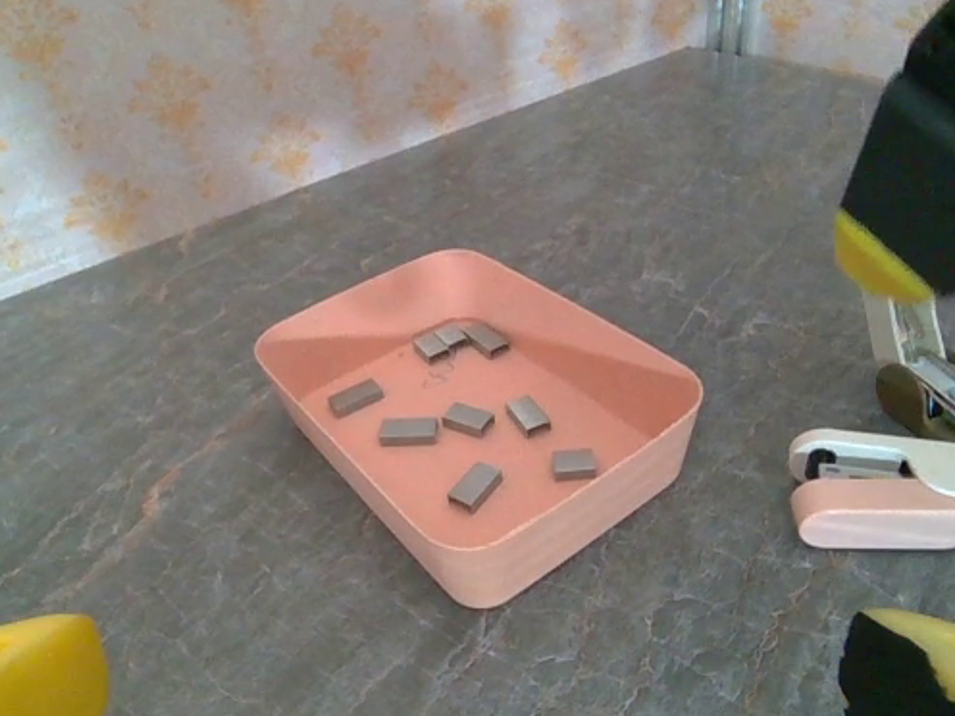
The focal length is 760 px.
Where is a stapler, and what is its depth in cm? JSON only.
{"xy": [877, 491], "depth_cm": 27.0}
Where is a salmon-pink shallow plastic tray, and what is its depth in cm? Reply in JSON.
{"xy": [615, 399], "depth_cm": 34.6}
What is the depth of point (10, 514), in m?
0.35
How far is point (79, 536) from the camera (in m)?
0.34
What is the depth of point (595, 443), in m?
0.34
